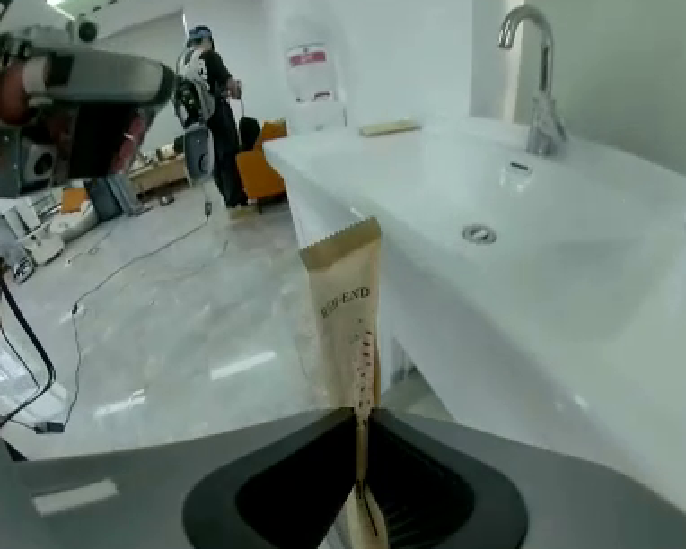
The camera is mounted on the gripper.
farther target (the surface at (x=176, y=194), the tan paper packet near (x=347, y=304))	surface at (x=176, y=194)
nearer to lens (the surface at (x=483, y=445) / the surface at (x=184, y=244))	surface at (x=483, y=445)
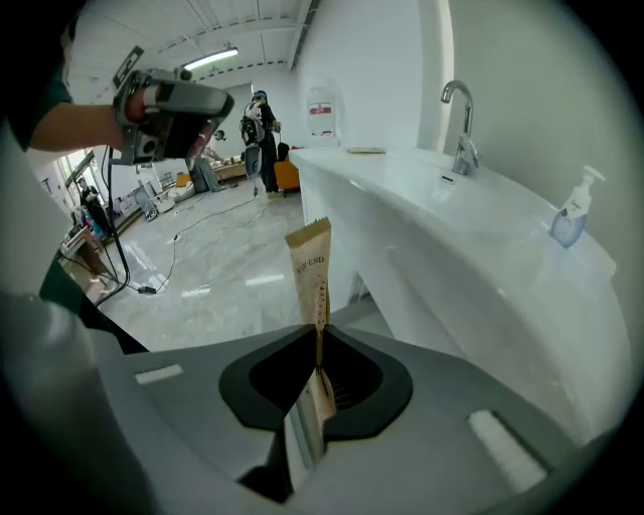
farther target (the surface at (x=281, y=194), the packet near (x=313, y=269))	surface at (x=281, y=194)
nearer to lens (the surface at (x=224, y=177) / the surface at (x=281, y=198))	surface at (x=281, y=198)
